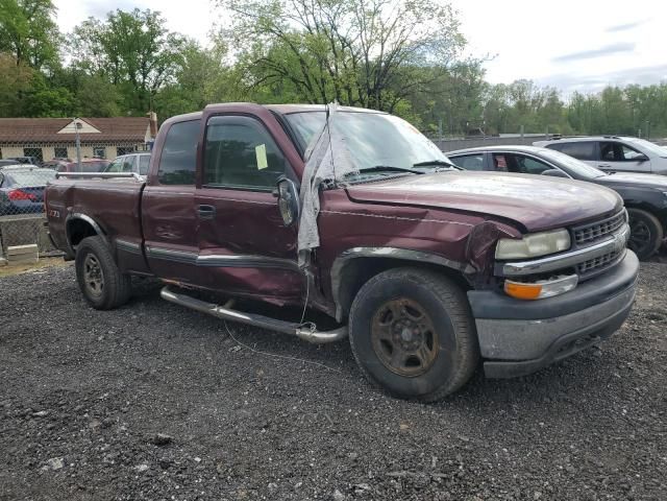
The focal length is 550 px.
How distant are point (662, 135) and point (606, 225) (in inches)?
1629

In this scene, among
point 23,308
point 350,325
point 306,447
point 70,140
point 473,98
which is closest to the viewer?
point 306,447

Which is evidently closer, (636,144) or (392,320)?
(392,320)

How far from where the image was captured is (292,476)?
108 inches

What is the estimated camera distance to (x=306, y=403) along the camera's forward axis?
3473mm

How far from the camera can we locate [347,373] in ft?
12.7

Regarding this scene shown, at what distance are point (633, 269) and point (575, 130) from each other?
162 feet

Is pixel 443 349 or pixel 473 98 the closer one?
pixel 443 349

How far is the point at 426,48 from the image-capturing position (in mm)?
21219

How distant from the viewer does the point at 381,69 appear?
2172 centimetres

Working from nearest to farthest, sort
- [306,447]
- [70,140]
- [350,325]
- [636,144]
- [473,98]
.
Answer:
[306,447], [350,325], [636,144], [473,98], [70,140]

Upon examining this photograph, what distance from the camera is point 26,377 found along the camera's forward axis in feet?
13.4

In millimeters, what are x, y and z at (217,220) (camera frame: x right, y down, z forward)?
(-897, -229, 4227)

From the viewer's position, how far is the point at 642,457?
2773mm

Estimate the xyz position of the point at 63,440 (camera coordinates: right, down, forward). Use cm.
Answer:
(-156, 110, 317)

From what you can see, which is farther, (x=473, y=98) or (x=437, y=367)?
(x=473, y=98)

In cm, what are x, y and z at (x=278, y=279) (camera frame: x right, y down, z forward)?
(-40, 21, 398)

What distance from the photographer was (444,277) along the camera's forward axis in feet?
10.4

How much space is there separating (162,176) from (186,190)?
0.45 metres

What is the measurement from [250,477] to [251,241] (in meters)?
1.77

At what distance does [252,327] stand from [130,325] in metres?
1.24

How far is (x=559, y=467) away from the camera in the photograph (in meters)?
2.74

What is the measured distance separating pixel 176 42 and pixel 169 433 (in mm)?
71241
